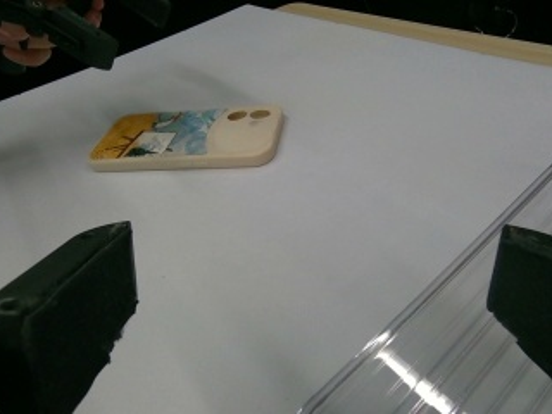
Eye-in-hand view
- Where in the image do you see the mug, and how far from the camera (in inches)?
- I can't tell, because I don't see any mug.
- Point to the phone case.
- (188, 140)
